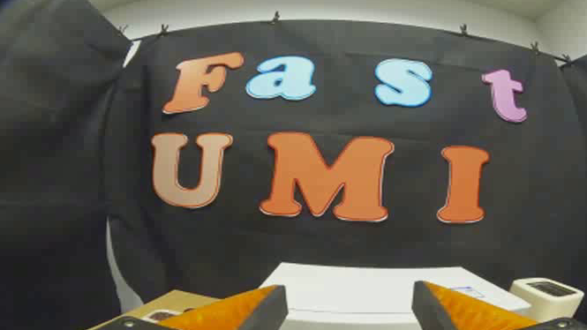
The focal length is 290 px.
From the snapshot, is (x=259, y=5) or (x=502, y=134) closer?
(x=502, y=134)

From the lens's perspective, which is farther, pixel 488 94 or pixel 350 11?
pixel 350 11

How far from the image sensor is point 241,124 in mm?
916

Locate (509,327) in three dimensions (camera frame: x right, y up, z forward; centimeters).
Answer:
(8.4, -7.6, 7.0)

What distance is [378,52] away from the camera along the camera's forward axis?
89.6 centimetres

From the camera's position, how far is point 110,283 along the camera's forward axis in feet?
3.00

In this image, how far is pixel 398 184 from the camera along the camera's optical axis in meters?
0.79

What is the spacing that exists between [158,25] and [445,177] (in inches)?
66.83

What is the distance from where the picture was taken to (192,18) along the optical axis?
4.323 feet

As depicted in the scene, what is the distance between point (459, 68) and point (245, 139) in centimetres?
79.5

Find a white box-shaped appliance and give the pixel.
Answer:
(548, 297)

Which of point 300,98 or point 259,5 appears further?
point 259,5

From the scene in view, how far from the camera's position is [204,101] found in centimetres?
96.3

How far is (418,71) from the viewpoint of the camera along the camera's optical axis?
84.2 centimetres

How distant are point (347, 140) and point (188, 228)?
0.62m

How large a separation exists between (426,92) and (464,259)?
2.110 feet

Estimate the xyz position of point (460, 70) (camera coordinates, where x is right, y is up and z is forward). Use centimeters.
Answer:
(57.5, 39.6, 82.2)

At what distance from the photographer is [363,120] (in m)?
0.84
